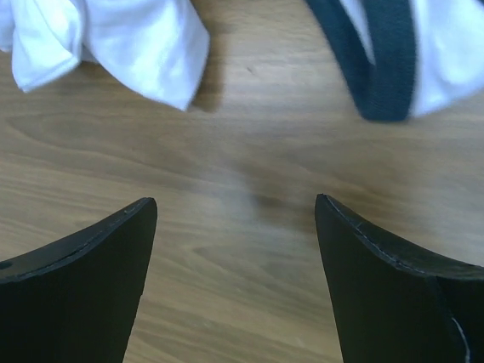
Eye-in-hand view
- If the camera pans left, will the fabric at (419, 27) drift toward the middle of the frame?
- No.
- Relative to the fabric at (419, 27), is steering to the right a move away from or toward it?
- Toward.
